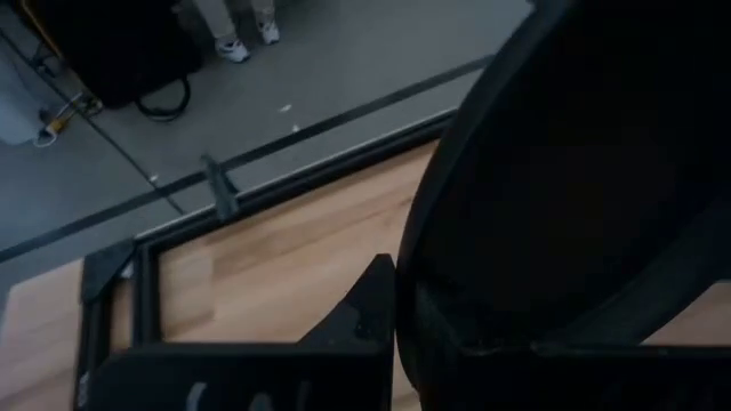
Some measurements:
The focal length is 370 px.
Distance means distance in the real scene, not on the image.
- How far is the point at column 295, row 309 located from the point at column 112, row 258? No need to be exact.
- about 23 centimeters
- For the point at column 656, row 277 and the point at column 57, row 298, whose distance to the camera is larger?
- the point at column 57, row 298
- Check if the point at column 355, row 288 is closer to camera than the point at column 295, row 309. Answer yes or no.
- yes
- Which is nearer to us in this shot, the point at column 497, row 287 or the point at column 112, row 258?
- the point at column 497, row 287
- What's the depth of the point at column 58, row 314 in this frame? No need to be exact.
- about 40 centimeters
- How far apart are the point at column 656, row 277 and the point at column 497, row 287 in real space, point to point? No need to be exact.
- about 9 centimeters
